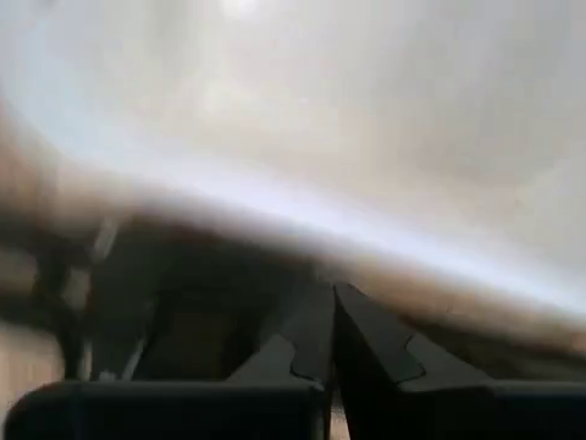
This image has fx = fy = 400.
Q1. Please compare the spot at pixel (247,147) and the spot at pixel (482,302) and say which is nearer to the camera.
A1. the spot at pixel (247,147)

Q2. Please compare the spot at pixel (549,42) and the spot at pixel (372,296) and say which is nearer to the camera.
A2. the spot at pixel (549,42)

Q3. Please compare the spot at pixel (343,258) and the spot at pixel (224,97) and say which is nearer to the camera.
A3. the spot at pixel (224,97)

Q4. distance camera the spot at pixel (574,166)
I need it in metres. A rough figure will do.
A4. 0.18 metres

